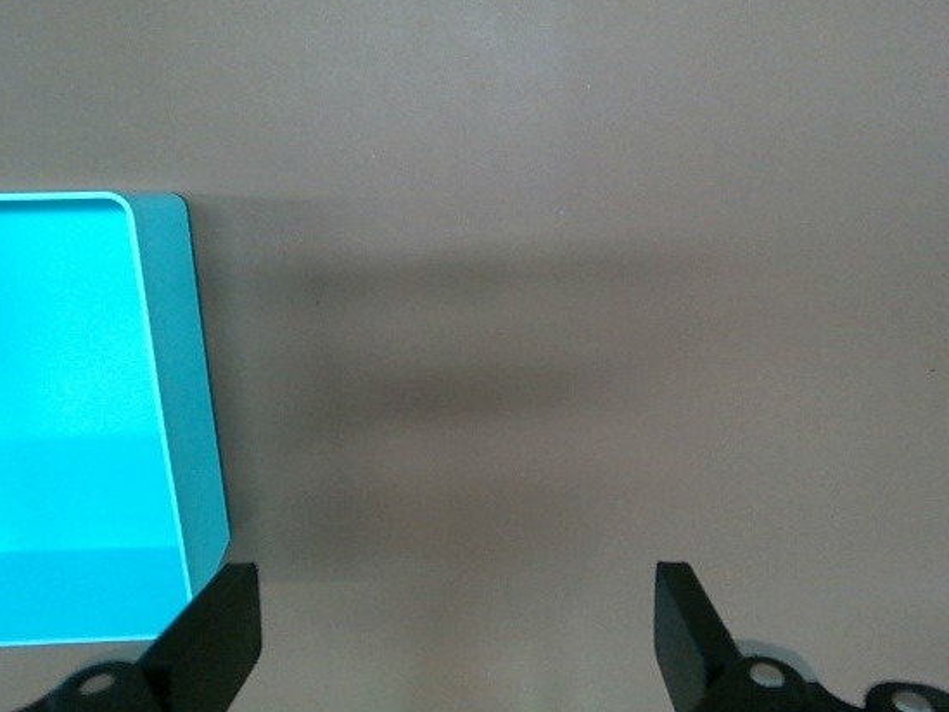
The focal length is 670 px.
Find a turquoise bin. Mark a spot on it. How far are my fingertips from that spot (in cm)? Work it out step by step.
Where the fingertips would meet: at (459, 573), depth ≈ 16.4 cm
Turquoise bin: at (87, 512), depth ≈ 56.1 cm
Forward = object depth − fingertip depth = 56.1 − 16.4 = 39.7 cm
Right of the fingertips ≈ -34.0 cm
Down from the fingertips ≈ 10.0 cm
Straight-line distance = √(forward² + right² + down²) = √(39.7² + (-34.0)² + 10.0²) = 53.2 cm
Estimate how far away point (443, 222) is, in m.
0.504
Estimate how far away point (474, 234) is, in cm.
50.7
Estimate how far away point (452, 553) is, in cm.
58.7
